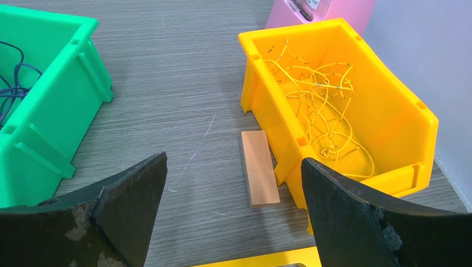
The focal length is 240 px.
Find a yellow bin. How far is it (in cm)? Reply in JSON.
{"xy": [389, 122], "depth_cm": 22.0}
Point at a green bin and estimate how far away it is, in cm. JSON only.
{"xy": [61, 94], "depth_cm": 19.1}
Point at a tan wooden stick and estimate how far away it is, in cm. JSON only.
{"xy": [260, 167], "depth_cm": 22.7}
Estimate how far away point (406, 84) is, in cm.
34.8
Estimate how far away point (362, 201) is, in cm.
7.9
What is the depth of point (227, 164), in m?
0.239
